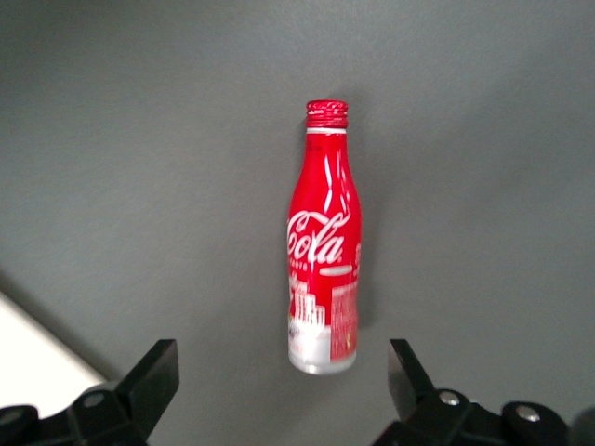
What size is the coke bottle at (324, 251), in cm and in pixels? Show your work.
Physical span ≈ 18.0 cm
Edges: (324, 99), (324, 373)
Span in the image = 373 - 99 = 274 px
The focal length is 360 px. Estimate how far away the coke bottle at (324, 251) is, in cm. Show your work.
Depth = focal length * physical span / span in the image = 360 * 18.0 / 274 = 23.6 cm
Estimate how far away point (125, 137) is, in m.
0.263
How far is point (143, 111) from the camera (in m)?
0.260
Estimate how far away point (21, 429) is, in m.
0.088
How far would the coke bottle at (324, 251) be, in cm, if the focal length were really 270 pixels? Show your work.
Depth = focal length * physical span / span in the image = 270 * 18.0 / 274 = 17.7 cm
